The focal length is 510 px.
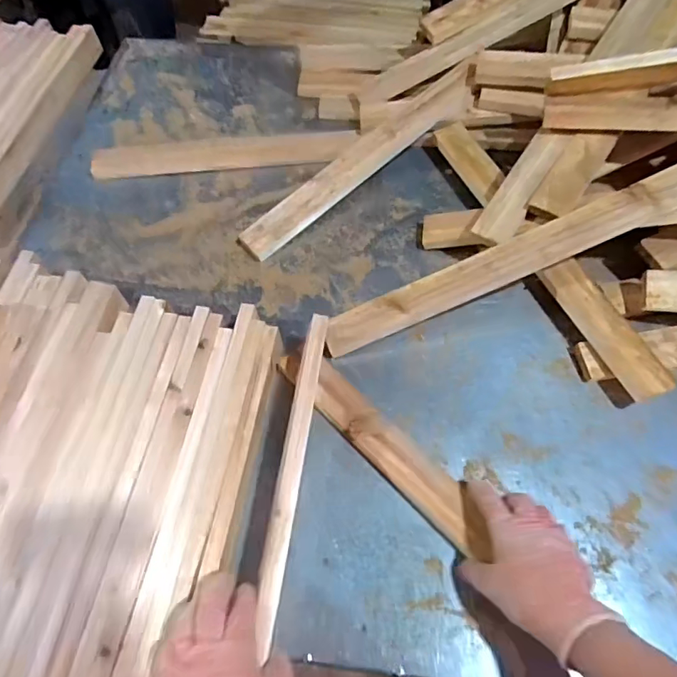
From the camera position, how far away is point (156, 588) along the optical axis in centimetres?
50.7

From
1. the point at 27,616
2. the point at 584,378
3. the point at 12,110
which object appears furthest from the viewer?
the point at 12,110

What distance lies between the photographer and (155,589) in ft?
1.664

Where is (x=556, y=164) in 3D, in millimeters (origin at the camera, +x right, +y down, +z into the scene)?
(303, -242, 706)

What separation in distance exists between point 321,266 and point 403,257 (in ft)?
0.413

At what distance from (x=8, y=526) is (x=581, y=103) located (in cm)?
88.8

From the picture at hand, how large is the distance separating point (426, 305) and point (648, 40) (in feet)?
1.754

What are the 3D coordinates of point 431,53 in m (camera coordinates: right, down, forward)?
(0.162, -0.496, 0.885)

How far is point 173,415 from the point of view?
59.5 cm

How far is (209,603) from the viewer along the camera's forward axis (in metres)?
0.452

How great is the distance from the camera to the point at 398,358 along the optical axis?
26.90 inches

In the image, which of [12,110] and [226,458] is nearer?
[226,458]

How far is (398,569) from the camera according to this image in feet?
1.835

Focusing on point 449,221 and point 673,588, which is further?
point 449,221

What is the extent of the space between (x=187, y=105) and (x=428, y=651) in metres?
0.924

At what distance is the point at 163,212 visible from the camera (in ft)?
2.651

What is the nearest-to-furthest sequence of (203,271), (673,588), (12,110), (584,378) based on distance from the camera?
1. (673,588)
2. (584,378)
3. (203,271)
4. (12,110)

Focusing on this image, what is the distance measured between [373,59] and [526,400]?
0.673m

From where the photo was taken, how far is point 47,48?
94.4cm

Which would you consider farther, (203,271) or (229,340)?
(203,271)

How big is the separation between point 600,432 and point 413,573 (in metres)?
0.293

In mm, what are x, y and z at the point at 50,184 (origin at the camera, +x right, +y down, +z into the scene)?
(-477, -255, 840)

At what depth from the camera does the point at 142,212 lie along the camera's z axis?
2.642 ft
